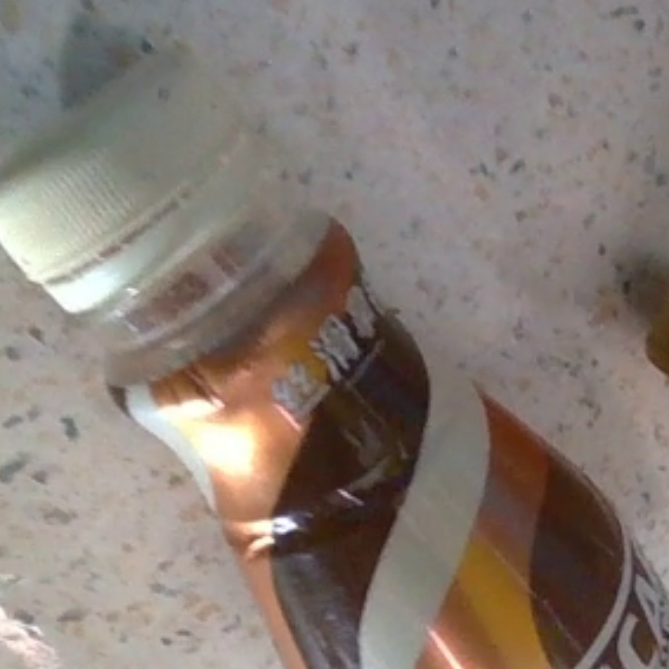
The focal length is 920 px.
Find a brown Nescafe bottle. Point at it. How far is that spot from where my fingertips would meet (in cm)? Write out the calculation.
Where the fingertips would meet: pixel (359, 656), depth: about 9.3 cm
Brown Nescafe bottle: pixel (476, 627), depth: about 11.5 cm
Ahead = object depth - fingertip depth = 11.5 - 9.3 = 2.2 cm
Right of the fingertips: about 1.5 cm
Down from the fingertips: about 0.5 cm
Total distance = sqrt(ahead^2 + right^2 + down^2) = sqrt(2.2^2 + 1.5^2 + 0.5^2) = 2.7 cm
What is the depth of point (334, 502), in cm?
11.7
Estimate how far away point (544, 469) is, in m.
0.125
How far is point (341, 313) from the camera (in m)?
0.116
